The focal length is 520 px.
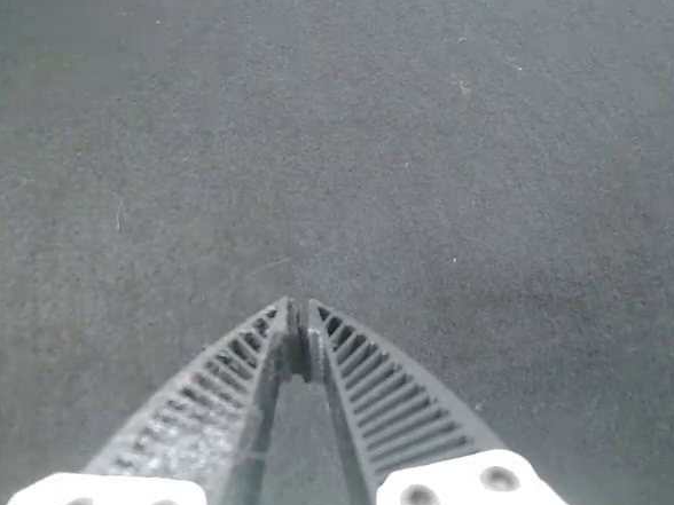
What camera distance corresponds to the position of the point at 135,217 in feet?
0.725

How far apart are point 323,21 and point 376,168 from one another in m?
0.088

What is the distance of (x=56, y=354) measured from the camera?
0.661ft

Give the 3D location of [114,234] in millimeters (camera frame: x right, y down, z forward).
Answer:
(-93, -8, 219)

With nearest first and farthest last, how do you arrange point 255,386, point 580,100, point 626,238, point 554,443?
point 255,386, point 554,443, point 626,238, point 580,100

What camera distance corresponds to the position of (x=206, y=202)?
8.70 inches

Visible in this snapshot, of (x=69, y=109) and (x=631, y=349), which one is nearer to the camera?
(x=631, y=349)

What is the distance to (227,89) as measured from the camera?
0.243 metres

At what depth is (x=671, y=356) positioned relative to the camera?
0.600ft

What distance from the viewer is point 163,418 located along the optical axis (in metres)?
0.094

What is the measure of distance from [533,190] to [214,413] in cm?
16.3

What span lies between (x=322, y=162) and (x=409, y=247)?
0.054 meters

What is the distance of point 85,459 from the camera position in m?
0.186

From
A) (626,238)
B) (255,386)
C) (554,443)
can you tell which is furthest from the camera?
(626,238)

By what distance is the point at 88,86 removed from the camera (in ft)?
0.822

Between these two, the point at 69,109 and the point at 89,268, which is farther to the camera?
the point at 69,109

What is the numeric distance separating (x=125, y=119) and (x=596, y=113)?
20.9 centimetres

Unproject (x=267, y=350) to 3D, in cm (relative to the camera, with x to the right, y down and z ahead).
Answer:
(-1.5, 2.1, 11.3)

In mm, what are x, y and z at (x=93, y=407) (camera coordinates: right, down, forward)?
(-89, 57, 193)

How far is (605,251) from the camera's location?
199mm

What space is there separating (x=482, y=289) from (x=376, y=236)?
0.149 feet

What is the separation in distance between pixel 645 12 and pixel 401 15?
11.3 centimetres
